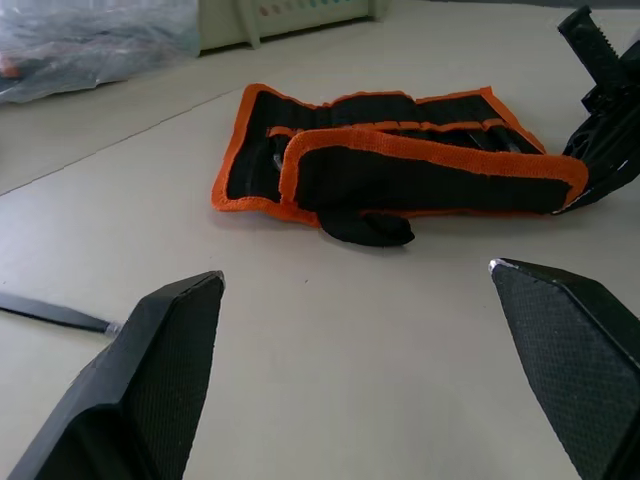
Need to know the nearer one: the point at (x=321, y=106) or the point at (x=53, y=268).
the point at (x=53, y=268)
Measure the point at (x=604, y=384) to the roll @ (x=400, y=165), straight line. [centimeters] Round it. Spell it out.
thirteen centimetres
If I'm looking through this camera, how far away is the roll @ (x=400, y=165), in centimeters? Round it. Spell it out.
eighteen centimetres
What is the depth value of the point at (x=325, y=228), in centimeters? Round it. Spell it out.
twenty centimetres
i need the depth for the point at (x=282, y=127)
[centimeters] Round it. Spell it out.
twenty-eight centimetres
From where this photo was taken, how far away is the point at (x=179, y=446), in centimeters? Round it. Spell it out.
seven centimetres
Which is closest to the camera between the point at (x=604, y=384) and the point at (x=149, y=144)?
the point at (x=604, y=384)
